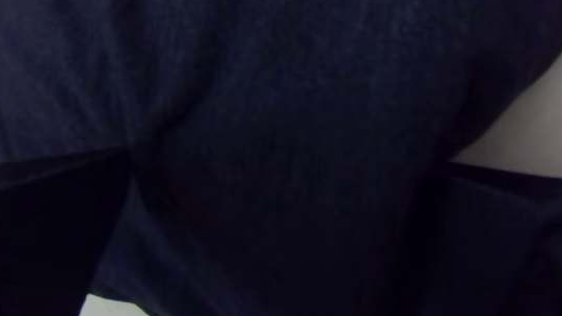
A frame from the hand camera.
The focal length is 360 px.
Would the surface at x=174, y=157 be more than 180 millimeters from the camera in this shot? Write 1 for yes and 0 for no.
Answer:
0
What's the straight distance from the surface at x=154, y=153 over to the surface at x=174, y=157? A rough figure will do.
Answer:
About 9 millimeters.
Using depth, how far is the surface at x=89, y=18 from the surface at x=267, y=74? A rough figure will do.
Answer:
About 88 millimeters.
